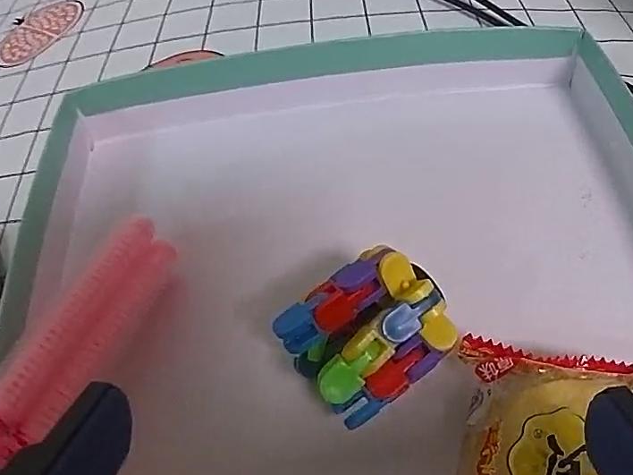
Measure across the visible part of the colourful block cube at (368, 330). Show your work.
Physical size ≈ 3.5 cm
Opposite edges: (327, 278), (412, 384)
Size in pixels = sqrt((412 - 327)^2 + (384 - 278)^2) = 136 px
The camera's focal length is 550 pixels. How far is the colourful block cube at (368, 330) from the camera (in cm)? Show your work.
Depth = focal length * physical size / size in pixels = 550 * 3.5 / 136 = 14.2 cm
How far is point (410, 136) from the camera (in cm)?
21.5
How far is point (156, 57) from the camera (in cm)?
26.7
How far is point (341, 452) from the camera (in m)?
0.15
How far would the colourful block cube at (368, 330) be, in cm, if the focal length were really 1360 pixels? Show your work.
Depth = focal length * physical size / size in pixels = 1360 * 3.5 / 136 = 35.0 cm
